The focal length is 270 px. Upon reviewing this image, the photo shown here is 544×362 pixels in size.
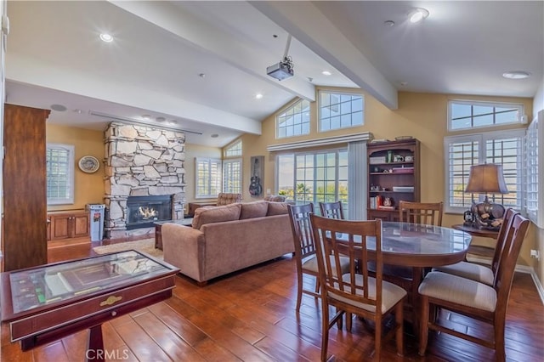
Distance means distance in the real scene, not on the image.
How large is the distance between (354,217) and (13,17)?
5858 mm

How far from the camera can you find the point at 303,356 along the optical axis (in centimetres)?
194

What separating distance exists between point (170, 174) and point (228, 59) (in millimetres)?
3938

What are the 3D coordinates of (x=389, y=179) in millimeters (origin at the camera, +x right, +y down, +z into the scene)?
(2211, -24, 5055)

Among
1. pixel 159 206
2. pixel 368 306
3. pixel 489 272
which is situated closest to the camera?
pixel 368 306

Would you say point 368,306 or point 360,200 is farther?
point 360,200

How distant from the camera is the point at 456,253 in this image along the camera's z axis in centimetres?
184

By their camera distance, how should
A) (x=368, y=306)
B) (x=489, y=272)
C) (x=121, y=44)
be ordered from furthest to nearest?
1. (x=121, y=44)
2. (x=489, y=272)
3. (x=368, y=306)

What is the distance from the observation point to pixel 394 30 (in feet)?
8.30

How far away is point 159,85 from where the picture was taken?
517 centimetres

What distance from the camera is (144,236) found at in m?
6.12

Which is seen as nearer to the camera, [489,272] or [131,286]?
[131,286]

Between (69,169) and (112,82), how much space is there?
2.51 meters

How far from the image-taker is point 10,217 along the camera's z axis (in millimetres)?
2781

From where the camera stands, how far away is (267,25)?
132 inches

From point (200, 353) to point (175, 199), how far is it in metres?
5.52

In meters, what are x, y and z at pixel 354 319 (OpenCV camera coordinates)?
(0.76, 1.27, 2.47)

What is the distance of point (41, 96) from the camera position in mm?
4492

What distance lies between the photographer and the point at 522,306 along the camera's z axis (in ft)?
8.85

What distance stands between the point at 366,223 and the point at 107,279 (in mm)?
1492

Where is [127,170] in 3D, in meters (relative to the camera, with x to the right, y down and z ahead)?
(-3.31, -0.24, 6.18)

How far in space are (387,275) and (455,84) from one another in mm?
2994

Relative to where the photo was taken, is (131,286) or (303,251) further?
(303,251)
